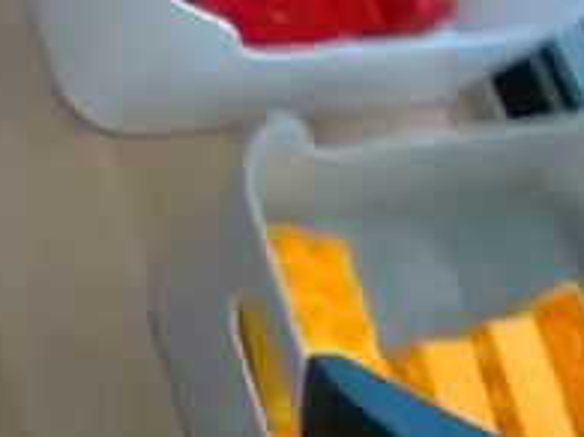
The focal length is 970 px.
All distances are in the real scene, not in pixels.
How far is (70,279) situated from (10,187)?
0.118 feet

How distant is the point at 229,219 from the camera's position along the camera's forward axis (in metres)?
0.264

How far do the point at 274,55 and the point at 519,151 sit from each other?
0.334 ft

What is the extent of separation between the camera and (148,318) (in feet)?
1.019

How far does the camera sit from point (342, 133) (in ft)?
1.269

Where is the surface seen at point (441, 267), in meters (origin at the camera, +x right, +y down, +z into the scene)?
(0.051, 0.018, 0.372)

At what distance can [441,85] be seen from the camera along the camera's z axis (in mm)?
390

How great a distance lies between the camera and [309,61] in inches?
12.32

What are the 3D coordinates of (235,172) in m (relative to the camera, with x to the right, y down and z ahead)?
(-0.021, -0.017, 0.352)

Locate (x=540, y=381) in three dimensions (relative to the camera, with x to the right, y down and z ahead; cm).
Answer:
(7.5, 5.2, 33.6)

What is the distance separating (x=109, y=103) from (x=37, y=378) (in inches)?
3.71

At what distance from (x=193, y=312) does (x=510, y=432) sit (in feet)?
0.353

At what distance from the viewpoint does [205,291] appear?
28.0 cm

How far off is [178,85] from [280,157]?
4.3cm

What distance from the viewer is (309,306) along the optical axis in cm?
30.0

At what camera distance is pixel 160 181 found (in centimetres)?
33.3

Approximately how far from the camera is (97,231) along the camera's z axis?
0.312 m
